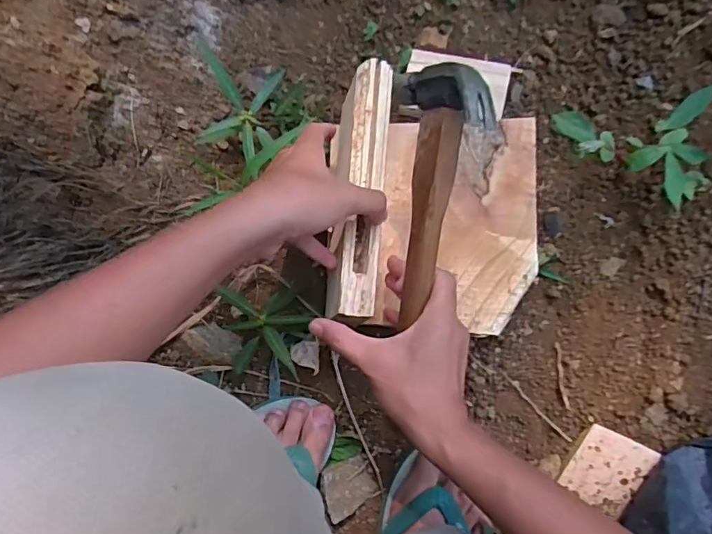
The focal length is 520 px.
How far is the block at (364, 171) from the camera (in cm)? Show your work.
Endpoints: (366, 60), (346, 318)
Actual size ≈ 22.7 cm
Size in the image = √((366 − 346)² + (318 − 60)²) = 259 px
Depth = focal length × actual size / size in the image = 520 × 22.7 / 259 = 45.6 cm
